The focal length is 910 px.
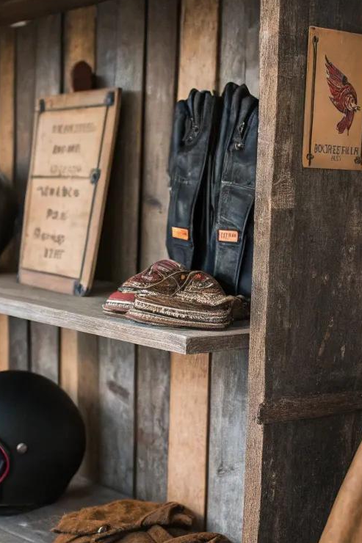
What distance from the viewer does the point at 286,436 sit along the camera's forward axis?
1409 mm

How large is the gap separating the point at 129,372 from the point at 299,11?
0.95 metres

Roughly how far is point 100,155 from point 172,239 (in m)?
0.32

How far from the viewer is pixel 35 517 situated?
1.97m

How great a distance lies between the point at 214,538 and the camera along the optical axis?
1683mm

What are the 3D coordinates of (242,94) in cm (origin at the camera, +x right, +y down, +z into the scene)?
(10, -30, 159)

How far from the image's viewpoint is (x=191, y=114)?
170 centimetres

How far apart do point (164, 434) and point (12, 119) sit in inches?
37.3

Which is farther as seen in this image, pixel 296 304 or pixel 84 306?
pixel 84 306

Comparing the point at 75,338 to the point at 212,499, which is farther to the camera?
the point at 75,338

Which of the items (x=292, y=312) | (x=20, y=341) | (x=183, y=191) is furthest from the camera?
(x=20, y=341)

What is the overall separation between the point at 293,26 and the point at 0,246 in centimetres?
111

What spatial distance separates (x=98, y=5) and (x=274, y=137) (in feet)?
2.88

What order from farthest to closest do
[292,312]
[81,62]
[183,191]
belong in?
[81,62]
[183,191]
[292,312]

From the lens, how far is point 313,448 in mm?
1452

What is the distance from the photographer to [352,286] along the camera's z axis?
1.49 meters

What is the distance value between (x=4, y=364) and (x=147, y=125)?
88cm

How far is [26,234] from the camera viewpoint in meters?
2.11

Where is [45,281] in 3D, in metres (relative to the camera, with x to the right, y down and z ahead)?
(-0.29, 0.02, 1.98)

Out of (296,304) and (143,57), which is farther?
(143,57)

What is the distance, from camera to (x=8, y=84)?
237 centimetres

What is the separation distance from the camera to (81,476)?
2.22 m

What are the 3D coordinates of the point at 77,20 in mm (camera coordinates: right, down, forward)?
(-236, -572, 2098)
